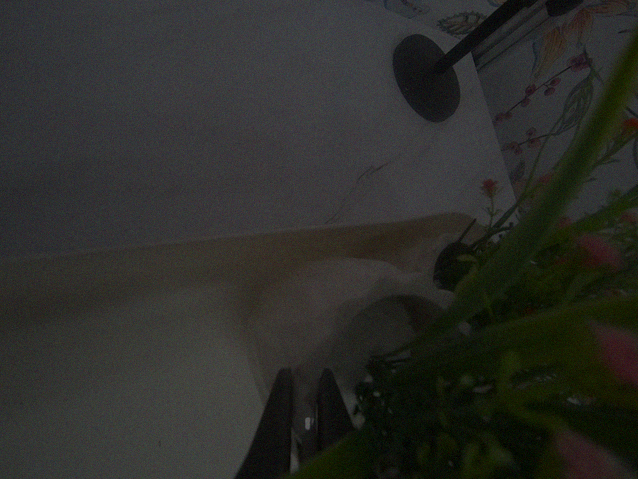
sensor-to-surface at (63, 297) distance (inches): 5.6
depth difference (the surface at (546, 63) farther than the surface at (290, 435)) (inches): 14.5
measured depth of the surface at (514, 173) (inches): 19.4
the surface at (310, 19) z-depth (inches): 10.9
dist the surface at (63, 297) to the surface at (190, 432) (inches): 4.0
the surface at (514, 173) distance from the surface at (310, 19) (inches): 16.9
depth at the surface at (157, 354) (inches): 6.2
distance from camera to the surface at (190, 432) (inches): 6.3
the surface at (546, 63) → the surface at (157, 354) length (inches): 24.9
